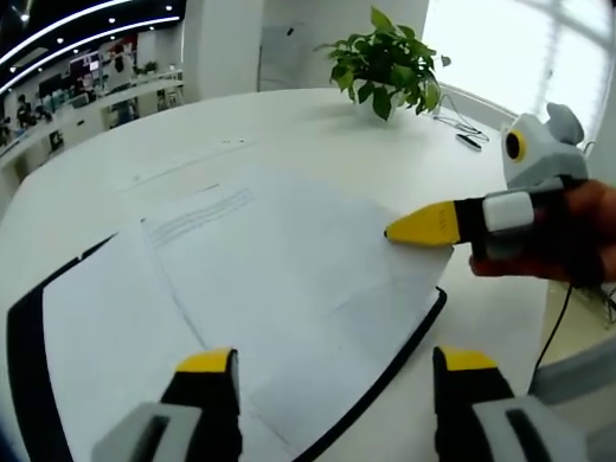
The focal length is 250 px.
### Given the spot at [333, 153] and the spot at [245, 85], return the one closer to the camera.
The spot at [333, 153]

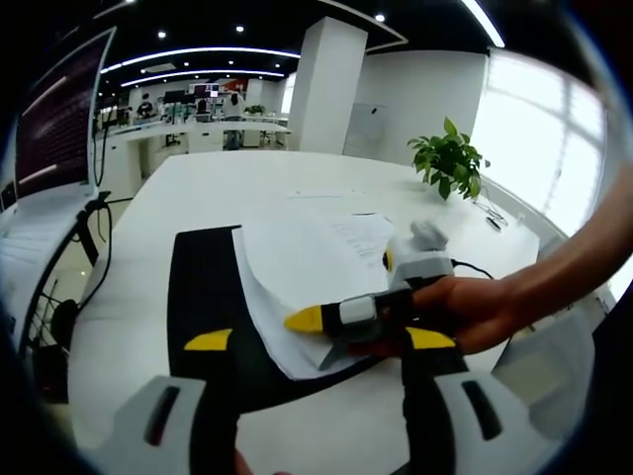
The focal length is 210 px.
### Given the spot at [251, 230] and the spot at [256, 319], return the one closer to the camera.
The spot at [256, 319]

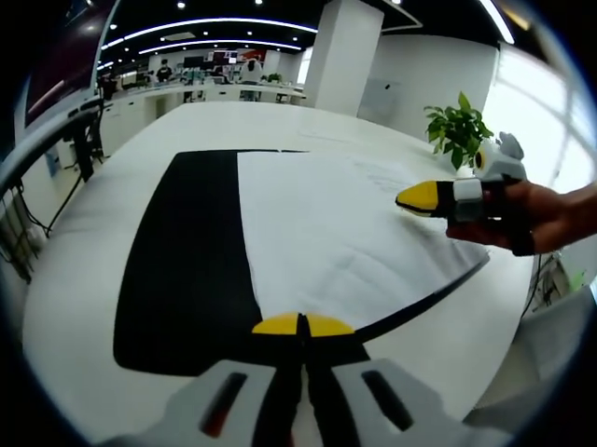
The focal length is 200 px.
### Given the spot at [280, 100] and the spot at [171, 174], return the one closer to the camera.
The spot at [171, 174]

